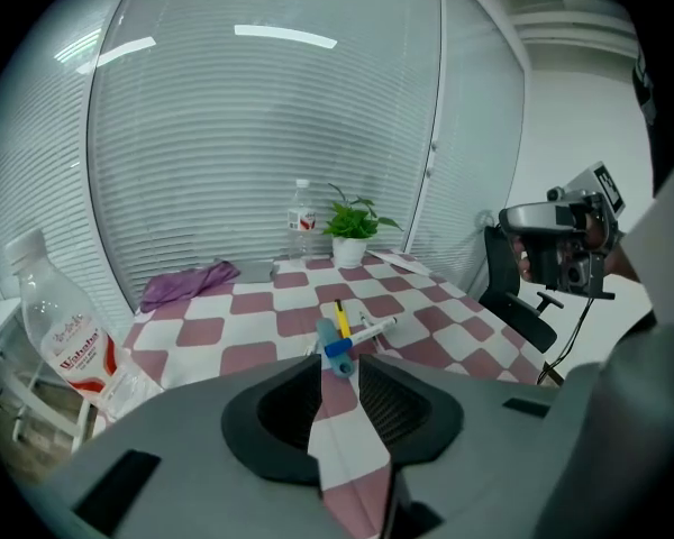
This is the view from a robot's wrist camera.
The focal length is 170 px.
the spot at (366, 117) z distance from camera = 42cm
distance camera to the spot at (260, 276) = 40cm
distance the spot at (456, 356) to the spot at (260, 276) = 46cm
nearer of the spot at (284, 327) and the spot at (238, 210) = the spot at (284, 327)
